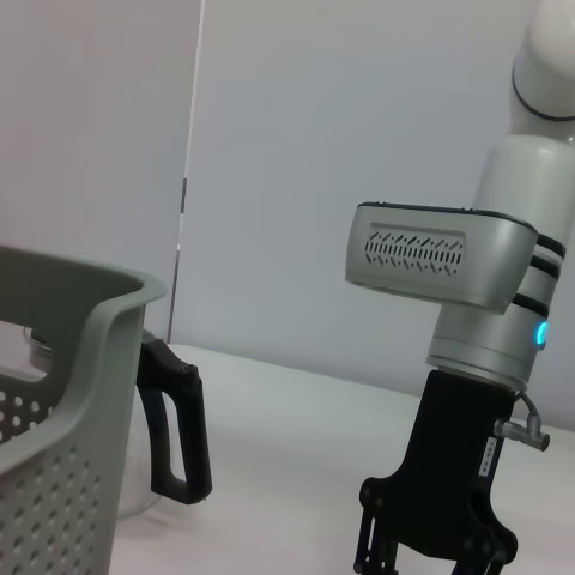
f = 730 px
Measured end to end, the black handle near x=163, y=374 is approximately 10.6 cm.
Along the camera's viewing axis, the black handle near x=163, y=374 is 47.0 cm out.
